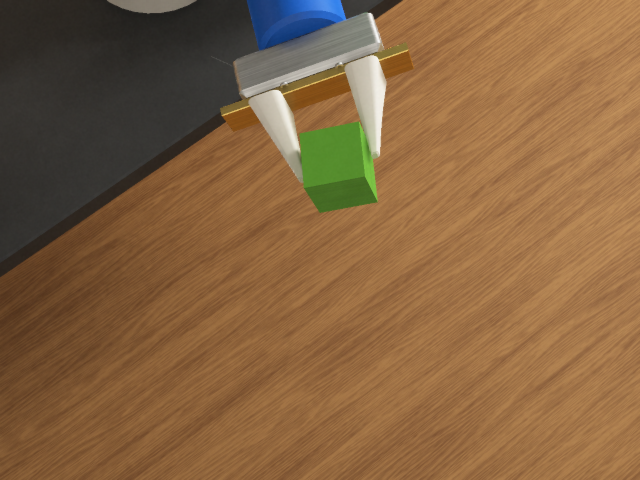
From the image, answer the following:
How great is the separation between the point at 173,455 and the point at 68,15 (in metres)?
0.904

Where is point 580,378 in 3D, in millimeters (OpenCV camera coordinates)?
(443, 236, 1585)

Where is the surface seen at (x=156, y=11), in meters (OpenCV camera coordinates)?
(-0.147, -0.205, 0.836)

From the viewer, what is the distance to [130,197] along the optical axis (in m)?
1.677

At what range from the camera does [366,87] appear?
0.527m

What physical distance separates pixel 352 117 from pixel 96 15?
916 mm

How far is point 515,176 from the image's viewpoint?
5.534ft

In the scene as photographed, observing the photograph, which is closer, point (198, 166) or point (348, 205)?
point (348, 205)

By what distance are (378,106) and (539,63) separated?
1.305m

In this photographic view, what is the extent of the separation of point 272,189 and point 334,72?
1.146 meters

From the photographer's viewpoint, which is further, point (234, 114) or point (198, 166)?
point (198, 166)

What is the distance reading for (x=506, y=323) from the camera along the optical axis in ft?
5.288

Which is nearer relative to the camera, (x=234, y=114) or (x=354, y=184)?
(x=354, y=184)

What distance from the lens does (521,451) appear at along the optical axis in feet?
5.090

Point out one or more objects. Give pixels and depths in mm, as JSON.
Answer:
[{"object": "block", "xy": [338, 167], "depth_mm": 506}]

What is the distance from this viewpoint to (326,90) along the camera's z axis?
54.8cm

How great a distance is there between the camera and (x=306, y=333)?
1607 mm

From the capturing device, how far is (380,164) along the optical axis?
1.694 m
